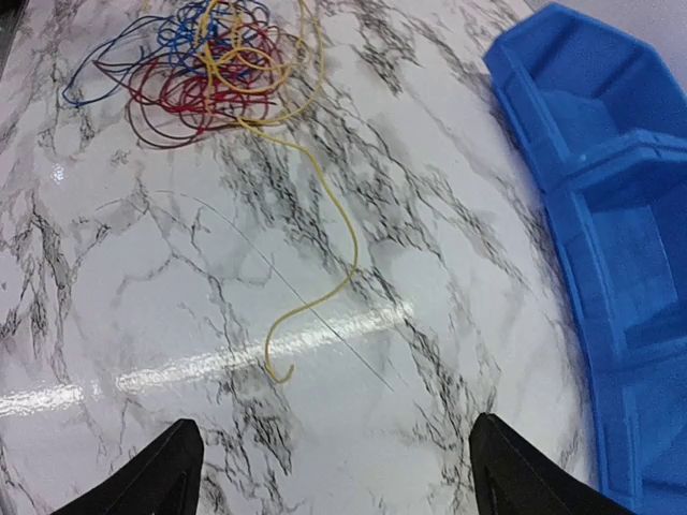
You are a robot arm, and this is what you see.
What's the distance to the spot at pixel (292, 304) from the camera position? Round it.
9 inches

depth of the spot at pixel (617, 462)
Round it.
8 inches

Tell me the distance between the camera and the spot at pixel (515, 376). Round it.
10 inches

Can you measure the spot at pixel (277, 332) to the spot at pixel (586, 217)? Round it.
10 inches

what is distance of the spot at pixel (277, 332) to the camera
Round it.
9 inches

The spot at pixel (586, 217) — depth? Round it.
9 inches

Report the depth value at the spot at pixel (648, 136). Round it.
8 inches

